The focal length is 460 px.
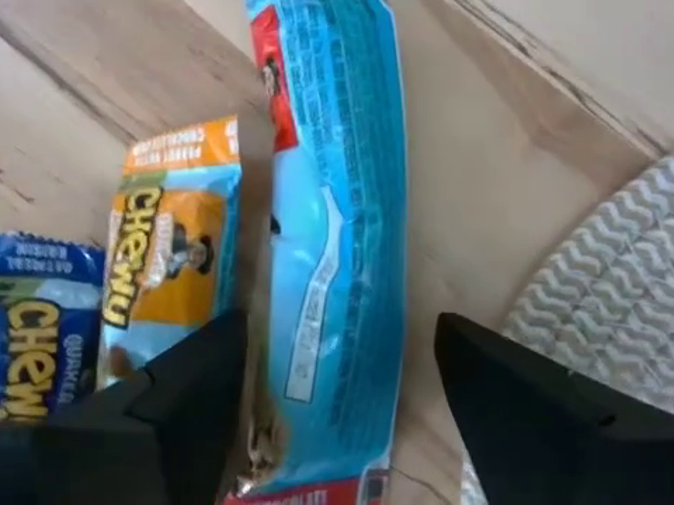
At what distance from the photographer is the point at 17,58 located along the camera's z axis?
126 mm

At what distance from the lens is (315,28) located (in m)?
0.082

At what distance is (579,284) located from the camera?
10.6 centimetres

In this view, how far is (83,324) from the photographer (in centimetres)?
11.1

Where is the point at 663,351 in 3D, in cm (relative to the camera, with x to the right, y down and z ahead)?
(7.1, 2.2, 10.2)

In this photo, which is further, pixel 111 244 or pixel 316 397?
pixel 111 244

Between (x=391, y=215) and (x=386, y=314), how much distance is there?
1.9 centimetres

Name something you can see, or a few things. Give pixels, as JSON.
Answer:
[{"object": "woven rope mat", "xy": [643, 295]}]

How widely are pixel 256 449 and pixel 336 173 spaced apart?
0.055 meters

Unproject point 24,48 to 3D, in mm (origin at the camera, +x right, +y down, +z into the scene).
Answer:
(-91, -59, 126)

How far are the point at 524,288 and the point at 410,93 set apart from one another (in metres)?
0.055

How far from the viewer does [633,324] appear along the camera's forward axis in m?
0.103

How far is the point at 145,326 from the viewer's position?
0.095 m

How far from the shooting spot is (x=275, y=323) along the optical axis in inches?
3.41

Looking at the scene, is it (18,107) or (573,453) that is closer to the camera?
(573,453)

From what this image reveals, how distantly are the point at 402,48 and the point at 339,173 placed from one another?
0.051 metres

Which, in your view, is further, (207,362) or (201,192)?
(201,192)

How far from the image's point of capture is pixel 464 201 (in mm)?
112
